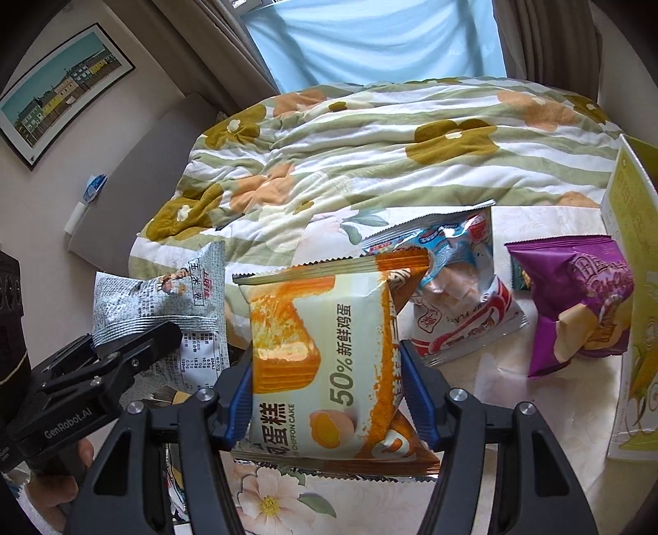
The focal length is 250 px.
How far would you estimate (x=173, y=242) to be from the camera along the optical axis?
695 mm

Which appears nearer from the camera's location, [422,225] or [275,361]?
[275,361]

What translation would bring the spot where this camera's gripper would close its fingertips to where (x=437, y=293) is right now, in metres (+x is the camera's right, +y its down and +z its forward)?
(0.071, -0.028, 0.030)

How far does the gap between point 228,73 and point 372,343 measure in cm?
140.9

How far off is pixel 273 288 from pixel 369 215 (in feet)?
0.700

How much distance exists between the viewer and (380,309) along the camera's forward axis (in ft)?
0.298

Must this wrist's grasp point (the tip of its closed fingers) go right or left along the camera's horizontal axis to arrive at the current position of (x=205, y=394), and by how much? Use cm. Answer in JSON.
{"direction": "left", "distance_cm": 4.2}

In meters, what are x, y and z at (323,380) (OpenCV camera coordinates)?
(-0.002, 0.035, 0.084)

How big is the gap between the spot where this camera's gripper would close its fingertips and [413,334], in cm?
8.3

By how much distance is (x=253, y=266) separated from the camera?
0.615 m

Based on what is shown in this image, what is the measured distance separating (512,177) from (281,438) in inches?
23.35

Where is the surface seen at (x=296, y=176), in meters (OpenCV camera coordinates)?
(-0.099, -0.305, 0.694)

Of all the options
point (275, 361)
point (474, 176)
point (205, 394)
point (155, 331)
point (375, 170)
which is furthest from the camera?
point (375, 170)

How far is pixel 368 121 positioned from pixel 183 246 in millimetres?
690

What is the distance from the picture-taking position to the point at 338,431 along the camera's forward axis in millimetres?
78

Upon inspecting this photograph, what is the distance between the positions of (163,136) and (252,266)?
0.897m

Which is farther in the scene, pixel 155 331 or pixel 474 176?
pixel 474 176

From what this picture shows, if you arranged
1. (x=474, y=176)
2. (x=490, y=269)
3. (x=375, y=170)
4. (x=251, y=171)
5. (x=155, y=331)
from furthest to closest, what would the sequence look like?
(x=251, y=171) > (x=375, y=170) > (x=474, y=176) > (x=490, y=269) > (x=155, y=331)

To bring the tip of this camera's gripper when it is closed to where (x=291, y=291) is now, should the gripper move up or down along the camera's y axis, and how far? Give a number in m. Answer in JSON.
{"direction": "up", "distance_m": 0.032}

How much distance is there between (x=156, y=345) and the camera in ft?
0.372

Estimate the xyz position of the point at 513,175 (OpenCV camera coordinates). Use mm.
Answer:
(397, -227, 403)

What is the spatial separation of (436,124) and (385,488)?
2.533ft

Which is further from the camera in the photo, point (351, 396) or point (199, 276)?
point (199, 276)

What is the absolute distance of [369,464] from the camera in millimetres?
81

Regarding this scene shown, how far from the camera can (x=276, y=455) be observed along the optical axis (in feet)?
0.276

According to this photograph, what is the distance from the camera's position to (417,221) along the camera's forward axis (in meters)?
0.174

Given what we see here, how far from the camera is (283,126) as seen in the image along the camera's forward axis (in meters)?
0.844
